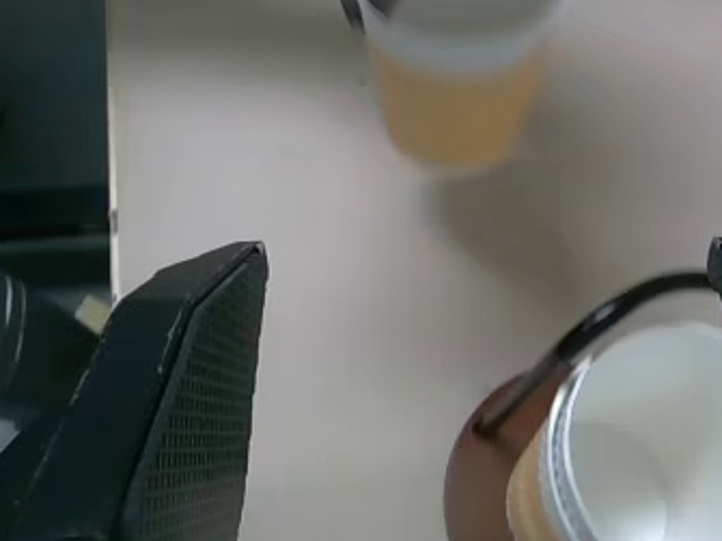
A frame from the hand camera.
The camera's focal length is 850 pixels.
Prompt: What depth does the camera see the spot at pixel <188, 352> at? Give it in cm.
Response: 7.4 centimeters

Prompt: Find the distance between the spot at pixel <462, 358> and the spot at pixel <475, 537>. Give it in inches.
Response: 2.6 inches

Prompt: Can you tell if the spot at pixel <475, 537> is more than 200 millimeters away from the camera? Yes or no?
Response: Yes

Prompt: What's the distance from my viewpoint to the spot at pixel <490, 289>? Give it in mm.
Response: 349 millimeters

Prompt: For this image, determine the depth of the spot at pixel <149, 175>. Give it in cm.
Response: 36.0 centimeters

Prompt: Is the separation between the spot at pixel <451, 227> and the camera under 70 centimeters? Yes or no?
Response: Yes

